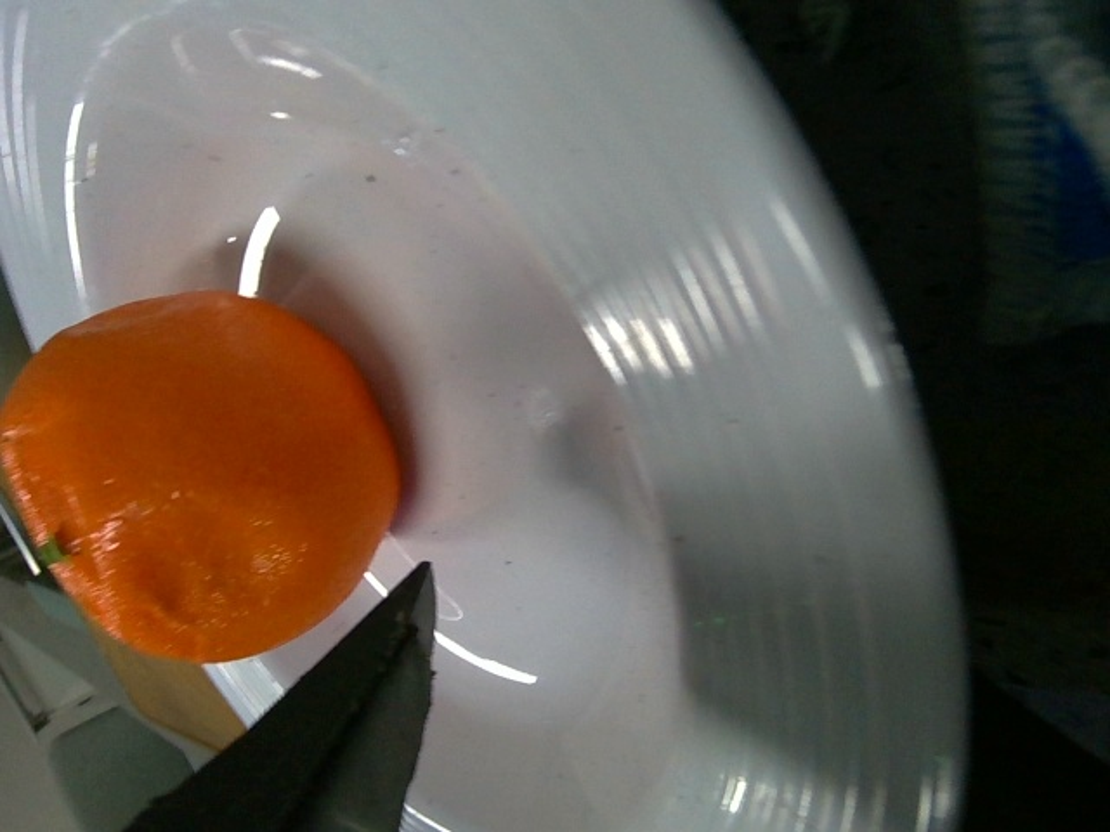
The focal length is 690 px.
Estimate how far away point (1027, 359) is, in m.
0.075
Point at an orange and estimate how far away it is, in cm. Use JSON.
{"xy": [200, 470], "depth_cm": 11.5}
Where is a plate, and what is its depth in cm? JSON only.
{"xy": [729, 434], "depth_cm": 6.9}
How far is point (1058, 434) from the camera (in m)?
0.077
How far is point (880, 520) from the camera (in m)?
0.063
